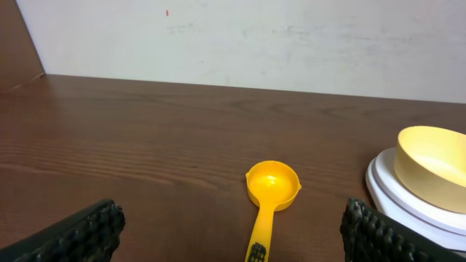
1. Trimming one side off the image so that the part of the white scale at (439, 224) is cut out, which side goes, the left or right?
right
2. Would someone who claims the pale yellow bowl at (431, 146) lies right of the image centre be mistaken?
no
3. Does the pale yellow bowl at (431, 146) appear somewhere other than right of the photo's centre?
no
